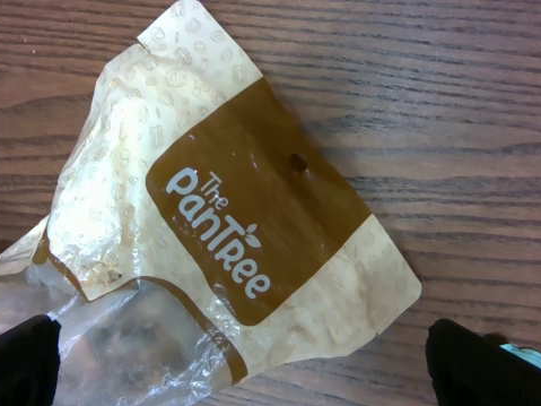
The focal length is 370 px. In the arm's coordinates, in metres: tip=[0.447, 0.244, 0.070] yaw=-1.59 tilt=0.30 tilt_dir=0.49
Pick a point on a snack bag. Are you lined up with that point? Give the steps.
Snack bag: at (211, 265)
Spot straight below the gripper: (269, 277)
Error right in the picture ≈ -0.021 m
Error up in the picture ≈ 0.005 m
Picture right, in the arm's axes = (cos(yaw), sin(yaw)) = (cos(-1.59), sin(-1.59)) = (-0.019, -1.000)
Picture up, in the arm's axes = (-sin(yaw), cos(yaw)) = (1.000, -0.019)
Move = error right × picture right + error up × picture up = -0.021 × (-0.019, -1.000) + 0.005 × (1.000, -0.019) = (0.005, 0.021) m
New position = tip + move = (0.447, 0.244) + (0.005, 0.021) = (0.452, 0.265) m
Distance to move = √(0.005² + 0.021²) = 0.022 m
Lined up (within 0.02 m)? 0.022 ≥ 0.02, so no
